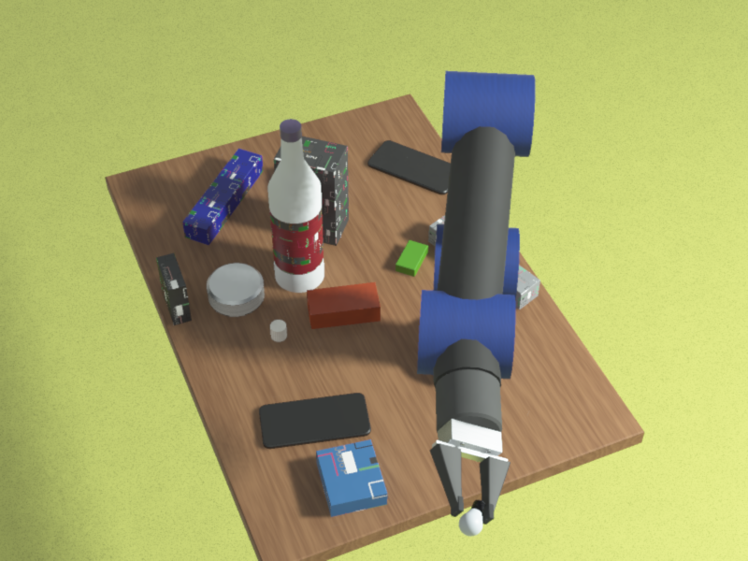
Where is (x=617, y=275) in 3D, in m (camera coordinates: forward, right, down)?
(3.157, 0.621, -0.013)

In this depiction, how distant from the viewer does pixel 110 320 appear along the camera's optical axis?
10.011ft

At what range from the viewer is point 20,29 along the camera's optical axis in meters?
3.841

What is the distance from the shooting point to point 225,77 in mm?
3687

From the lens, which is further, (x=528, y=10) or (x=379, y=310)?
(x=528, y=10)

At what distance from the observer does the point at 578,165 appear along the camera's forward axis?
11.257 ft

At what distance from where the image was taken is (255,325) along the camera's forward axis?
1.848 meters

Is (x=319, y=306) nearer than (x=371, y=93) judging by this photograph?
Yes

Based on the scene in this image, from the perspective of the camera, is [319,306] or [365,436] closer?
[365,436]

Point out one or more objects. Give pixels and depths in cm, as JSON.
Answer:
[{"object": "phone", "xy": [411, 166], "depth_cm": 207.0}, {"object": "block", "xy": [343, 305], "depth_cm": 183.1}]

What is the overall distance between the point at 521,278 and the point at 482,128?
1.367ft

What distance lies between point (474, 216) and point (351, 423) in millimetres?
400

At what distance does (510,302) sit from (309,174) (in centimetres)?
43.7

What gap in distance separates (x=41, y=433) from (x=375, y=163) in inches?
47.18

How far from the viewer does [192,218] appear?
1948 millimetres

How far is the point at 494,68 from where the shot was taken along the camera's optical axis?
371.8 centimetres

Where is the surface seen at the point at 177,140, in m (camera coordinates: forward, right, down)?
(3.496, -0.556, -0.395)

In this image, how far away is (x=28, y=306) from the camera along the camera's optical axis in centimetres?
308.1
